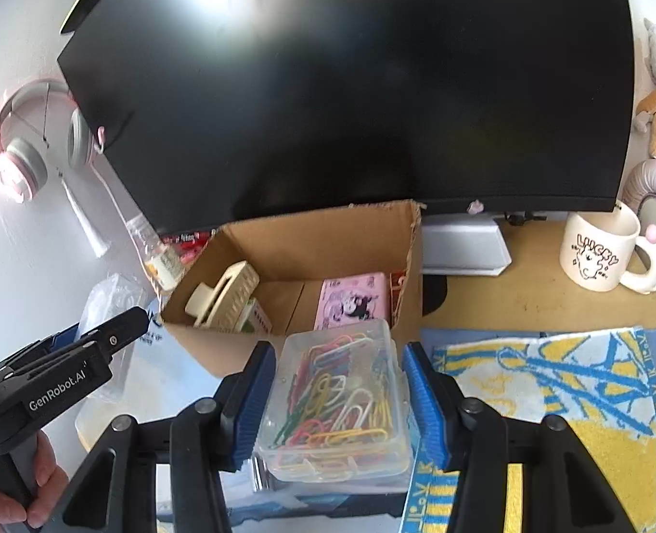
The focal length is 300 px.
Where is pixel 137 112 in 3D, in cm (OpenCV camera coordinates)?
(-22.0, -17.8, 25.6)

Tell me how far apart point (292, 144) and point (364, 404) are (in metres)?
0.237

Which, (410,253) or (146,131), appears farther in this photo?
(146,131)

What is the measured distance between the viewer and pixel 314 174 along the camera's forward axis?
28.1cm

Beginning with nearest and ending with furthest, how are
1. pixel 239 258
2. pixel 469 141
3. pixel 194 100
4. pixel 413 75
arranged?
pixel 413 75, pixel 469 141, pixel 194 100, pixel 239 258

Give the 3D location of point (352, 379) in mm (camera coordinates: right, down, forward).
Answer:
(9, 42, 105)

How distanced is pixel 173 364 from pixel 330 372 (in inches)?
12.84

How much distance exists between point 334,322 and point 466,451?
20.3 centimetres

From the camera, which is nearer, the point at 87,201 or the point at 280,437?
the point at 280,437

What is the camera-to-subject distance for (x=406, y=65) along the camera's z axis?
183 mm

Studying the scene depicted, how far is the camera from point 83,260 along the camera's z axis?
381mm

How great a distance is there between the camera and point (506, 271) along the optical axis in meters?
0.310

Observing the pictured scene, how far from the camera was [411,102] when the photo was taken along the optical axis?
206 mm

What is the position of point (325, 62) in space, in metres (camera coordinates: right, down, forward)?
(-0.004, -0.162, 0.196)

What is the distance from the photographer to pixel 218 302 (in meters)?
0.279

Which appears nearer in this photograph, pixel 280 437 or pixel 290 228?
pixel 280 437

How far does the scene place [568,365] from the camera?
0.194 metres

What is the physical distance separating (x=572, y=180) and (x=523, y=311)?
0.478ft

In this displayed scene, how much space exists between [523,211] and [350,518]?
0.314 metres

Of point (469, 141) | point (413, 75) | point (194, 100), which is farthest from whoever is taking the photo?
point (194, 100)

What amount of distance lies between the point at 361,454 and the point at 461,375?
18.4cm

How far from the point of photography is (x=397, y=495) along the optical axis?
172 millimetres

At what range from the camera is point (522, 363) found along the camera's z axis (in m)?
0.216
